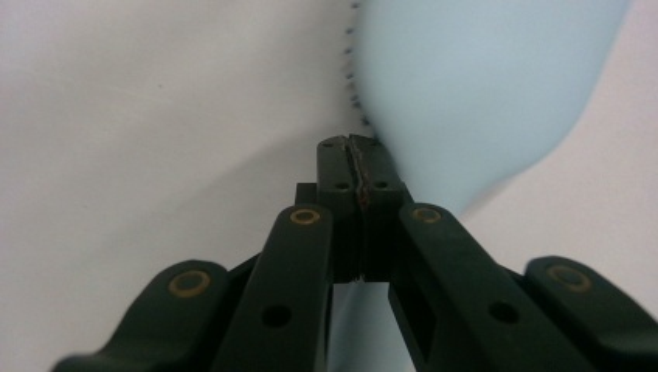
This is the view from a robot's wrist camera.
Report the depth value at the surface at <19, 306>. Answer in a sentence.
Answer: In this image, the depth of the surface at <19, 306> is roughly 0.107 meters.
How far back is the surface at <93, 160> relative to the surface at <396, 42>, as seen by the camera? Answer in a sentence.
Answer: The camera's distance to the surface at <93, 160> is greater than its distance to the surface at <396, 42> by 0.032 meters.
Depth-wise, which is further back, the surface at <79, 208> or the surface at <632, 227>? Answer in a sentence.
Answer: For the surface at <79, 208> versus the surface at <632, 227>, the deeper object is the surface at <632, 227>.
